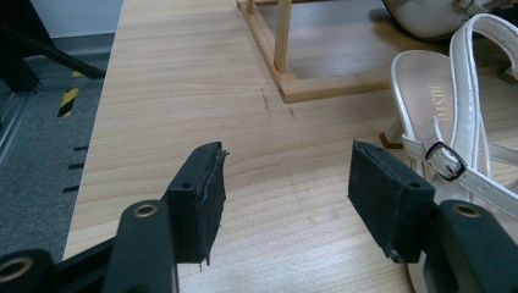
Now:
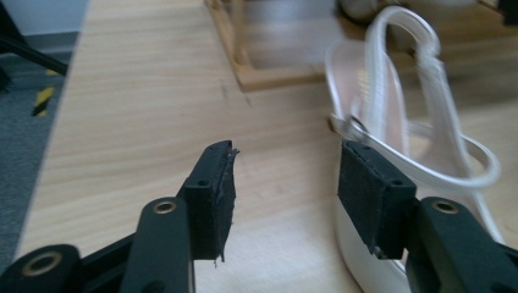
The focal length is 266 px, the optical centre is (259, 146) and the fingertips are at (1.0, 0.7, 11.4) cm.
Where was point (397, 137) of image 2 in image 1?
[483, 161]
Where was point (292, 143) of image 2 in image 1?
[344, 161]
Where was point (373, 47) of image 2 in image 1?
[457, 58]
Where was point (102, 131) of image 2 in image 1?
[139, 143]
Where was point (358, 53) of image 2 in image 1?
[430, 65]
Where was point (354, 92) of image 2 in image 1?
[430, 110]
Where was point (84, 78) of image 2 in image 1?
[119, 86]
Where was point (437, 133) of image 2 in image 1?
out of view
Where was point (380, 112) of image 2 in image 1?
[470, 136]
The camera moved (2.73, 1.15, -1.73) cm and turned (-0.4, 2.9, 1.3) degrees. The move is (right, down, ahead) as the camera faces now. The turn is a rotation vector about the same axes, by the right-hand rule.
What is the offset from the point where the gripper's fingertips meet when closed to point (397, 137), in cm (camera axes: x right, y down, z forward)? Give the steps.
In image 1: (483, 161)
Lens distortion: small
Corrected for the turn = (483, 161) rotated by (0.4, -2.9, -1.3) degrees = (461, 154)
Shift in x = 461 - 397 = 64 px
Pixels from centre = 461 - 259 = 202 px
Depth = (focal length * move right - pixels from centre * move ahead) / shift = (266 * 2.73 - 202 * (-1.73)) / 64 = (726.18 - (-349.46)) / 64 = 1075.64 / 64 = 16.8 cm
Right of the camera = (x - centre x) * depth / focal length = (397 - 259) * 16.8 / 266 = 8.7 cm
Down from the camera = (y - centre y) * depth / focal length = (137 - 146) * 16.8 / 266 = -0.6 cm
Offset = (right, down, depth) - fingertips = (8.7, -0.6, 16.8) - (1.0, 0.7, 11.4) = (7.7, -1.3, 5.4) cm
If I closed now, would that point be between the fingertips? no
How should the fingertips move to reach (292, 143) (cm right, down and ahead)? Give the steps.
In image 1: (344, 161)
Lens distortion: small
Corrected for the turn = (344, 161) rotated by (0.4, -2.9, -1.3) degrees = (330, 157)
Shift in x = 330 - 292 = 38 px
Pixels from centre = 330 - 259 = 71 px
Depth = (focal length * move right - pixels from centre * move ahead) / shift = (266 * 2.73 - 71 * (-1.73)) / 38 = (726.18 - (-122.83)) / 38 = 849.01 / 38 = 22.3 cm
Right of the camera = (x - centre x) * depth / focal length = (292 - 259) * 22.3 / 266 = 2.8 cm
Down from the camera = (y - centre y) * depth / focal length = (143 - 146) * 22.3 / 266 = -0.3 cm
Offset = (right, down, depth) - fingertips = (2.8, -0.3, 22.3) - (1.0, 0.7, 11.4) = (1.8, -1.0, 10.9) cm
If I closed now, would that point be between the fingertips? no
